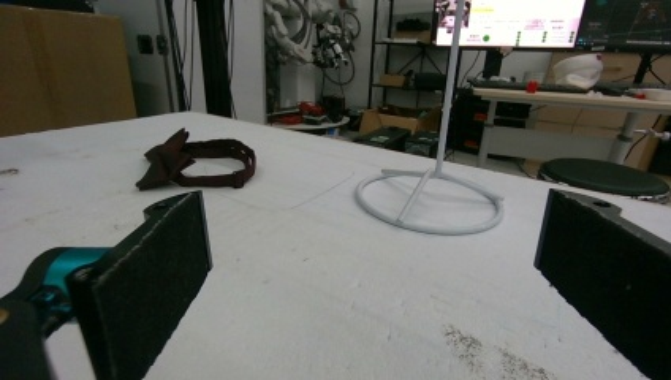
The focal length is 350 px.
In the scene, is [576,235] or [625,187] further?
[625,187]

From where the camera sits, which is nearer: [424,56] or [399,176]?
[399,176]

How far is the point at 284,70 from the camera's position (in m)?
3.26

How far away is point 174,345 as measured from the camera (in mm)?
164

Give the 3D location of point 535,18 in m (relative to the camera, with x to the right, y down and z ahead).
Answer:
(0.853, -0.729, 1.453)

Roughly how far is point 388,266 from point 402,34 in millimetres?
3287

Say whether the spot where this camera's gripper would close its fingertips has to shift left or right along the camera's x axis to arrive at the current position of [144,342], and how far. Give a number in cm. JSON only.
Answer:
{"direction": "left", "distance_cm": 4.5}

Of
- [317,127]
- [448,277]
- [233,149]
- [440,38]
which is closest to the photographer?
[448,277]

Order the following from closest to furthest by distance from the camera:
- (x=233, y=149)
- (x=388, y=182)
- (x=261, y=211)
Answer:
(x=261, y=211), (x=388, y=182), (x=233, y=149)

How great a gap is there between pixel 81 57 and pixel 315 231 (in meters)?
2.01

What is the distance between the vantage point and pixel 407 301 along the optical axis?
199mm

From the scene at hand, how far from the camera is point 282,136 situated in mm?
538

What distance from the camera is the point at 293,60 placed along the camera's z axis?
10.032 feet

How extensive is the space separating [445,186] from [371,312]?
216 millimetres

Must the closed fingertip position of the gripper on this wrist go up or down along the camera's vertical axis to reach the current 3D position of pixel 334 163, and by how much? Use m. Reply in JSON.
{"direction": "up", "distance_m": 0.038}

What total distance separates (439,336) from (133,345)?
0.500ft

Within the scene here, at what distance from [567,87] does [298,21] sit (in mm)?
2391

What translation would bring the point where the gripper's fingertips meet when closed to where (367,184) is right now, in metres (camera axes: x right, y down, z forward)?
(0.025, -0.012, 0.249)

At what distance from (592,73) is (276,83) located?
2522 mm

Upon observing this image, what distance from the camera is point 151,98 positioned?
7.513 feet

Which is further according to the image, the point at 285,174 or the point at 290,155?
the point at 290,155

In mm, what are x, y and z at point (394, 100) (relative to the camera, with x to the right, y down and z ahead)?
(581, -870, 3369)

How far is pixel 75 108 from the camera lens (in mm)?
1712

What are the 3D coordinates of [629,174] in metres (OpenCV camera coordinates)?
(0.878, -0.043, 1.020)

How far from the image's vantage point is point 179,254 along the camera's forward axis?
79 mm

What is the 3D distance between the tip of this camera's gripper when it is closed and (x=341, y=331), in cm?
9.2

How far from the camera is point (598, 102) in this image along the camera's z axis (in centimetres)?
118.6
